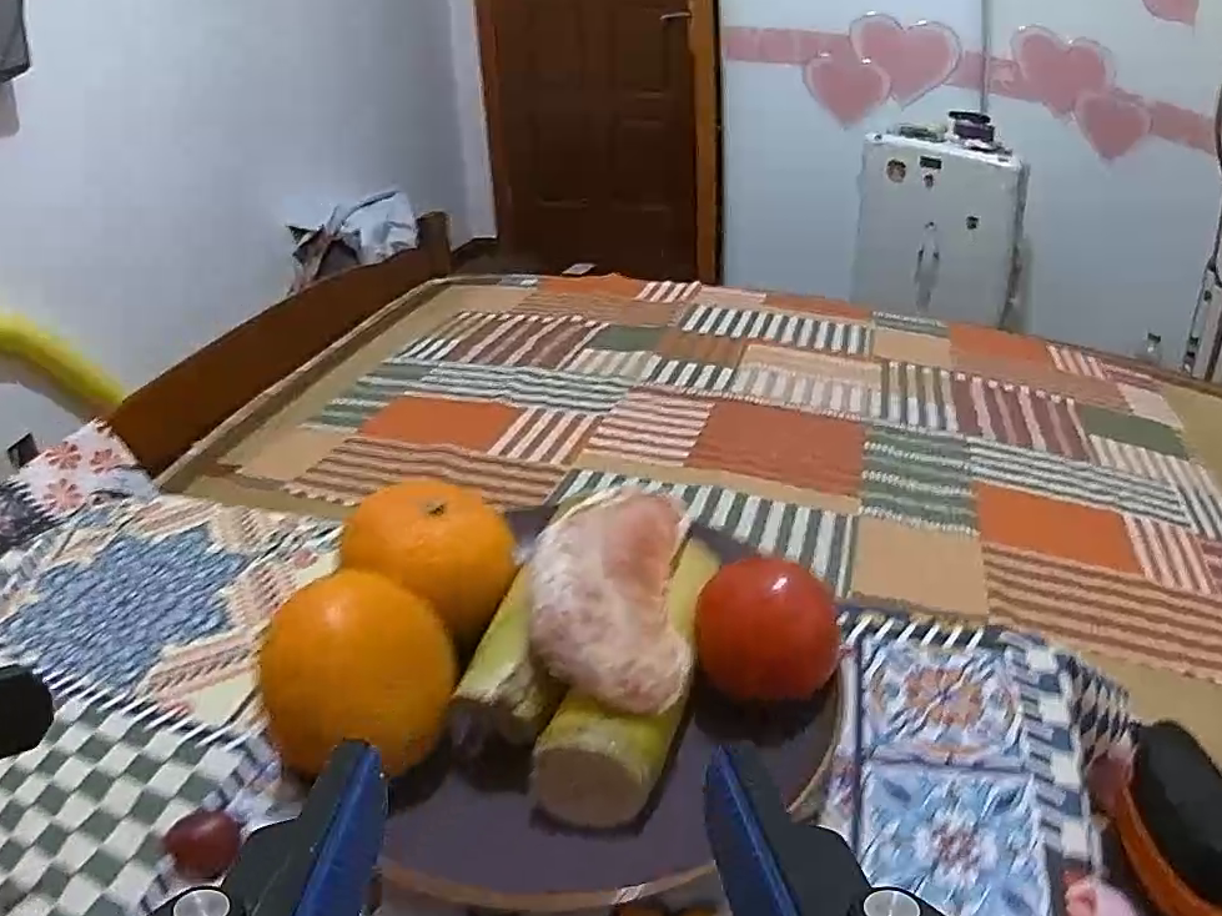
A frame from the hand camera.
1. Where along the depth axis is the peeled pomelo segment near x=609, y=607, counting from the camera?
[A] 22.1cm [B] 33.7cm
[A] 22.1cm
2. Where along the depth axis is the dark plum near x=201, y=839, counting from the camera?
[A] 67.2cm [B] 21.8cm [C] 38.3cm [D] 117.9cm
[B] 21.8cm
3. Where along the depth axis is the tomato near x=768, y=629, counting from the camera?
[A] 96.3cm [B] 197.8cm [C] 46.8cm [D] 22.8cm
[D] 22.8cm
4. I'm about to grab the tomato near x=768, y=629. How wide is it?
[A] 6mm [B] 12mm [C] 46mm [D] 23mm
[C] 46mm
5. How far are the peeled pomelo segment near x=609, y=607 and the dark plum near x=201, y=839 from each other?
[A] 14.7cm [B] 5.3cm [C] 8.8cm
[A] 14.7cm
